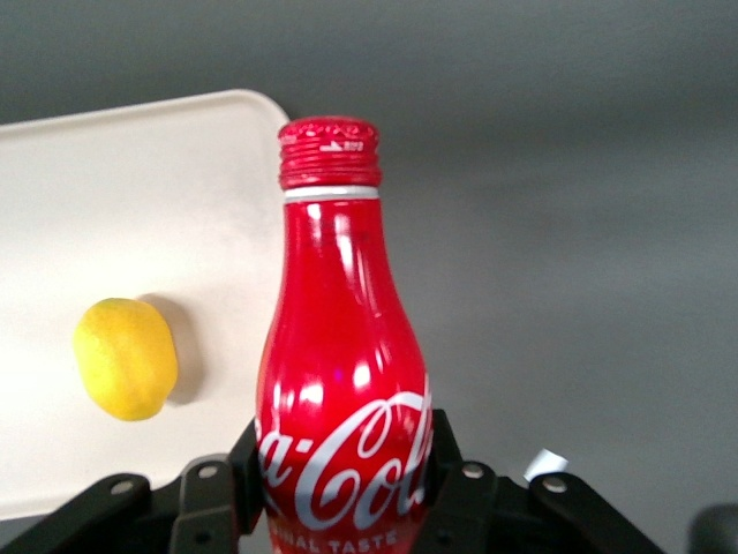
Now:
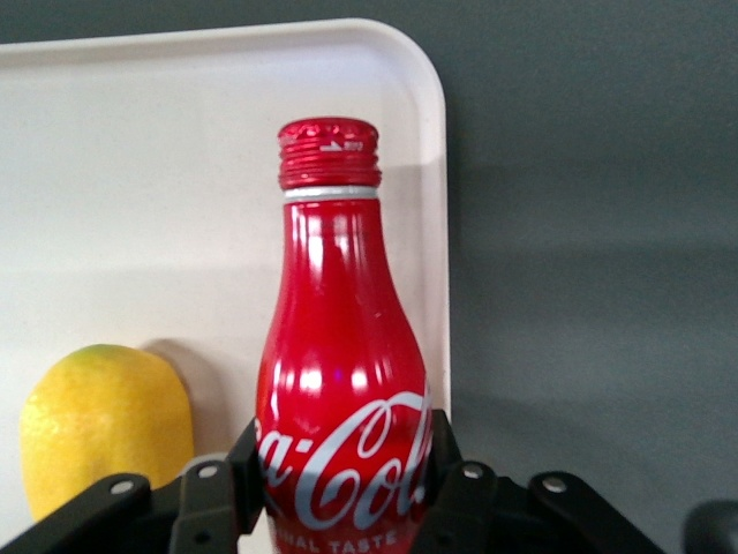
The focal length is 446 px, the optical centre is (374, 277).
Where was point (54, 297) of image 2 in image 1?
[71, 278]
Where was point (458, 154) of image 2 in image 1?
hidden
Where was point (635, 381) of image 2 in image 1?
[429, 283]
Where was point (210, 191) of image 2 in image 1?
[161, 200]
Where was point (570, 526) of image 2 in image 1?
on the gripper
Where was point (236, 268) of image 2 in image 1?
[185, 245]
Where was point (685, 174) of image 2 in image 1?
[439, 160]
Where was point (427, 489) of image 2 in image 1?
moved
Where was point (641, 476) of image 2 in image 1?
[440, 337]
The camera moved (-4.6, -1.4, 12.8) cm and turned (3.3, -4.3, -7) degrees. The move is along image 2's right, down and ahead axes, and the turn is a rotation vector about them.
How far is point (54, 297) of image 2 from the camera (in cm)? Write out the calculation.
In image 1: (71, 278)
Lens distortion: small
With the camera's turn undone = (71, 278) rotated by (-3.3, 4.3, 7) degrees = (118, 270)
Parallax in x = 118 - 54 = 64 px
Pixels from centre = 118 - 374 = -256 px
Depth = (focal length * move right - pixels from centre * move ahead) / parallax = (446 * (-4.6) - (-256) * 12.8) / 64 = (-2051.6 - (-3276.8)) / 64 = 1225.2 / 64 = 19.1 cm
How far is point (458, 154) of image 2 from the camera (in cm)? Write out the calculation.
In image 1: hidden, so can't triangulate
Depth by eye: about 17.7 cm
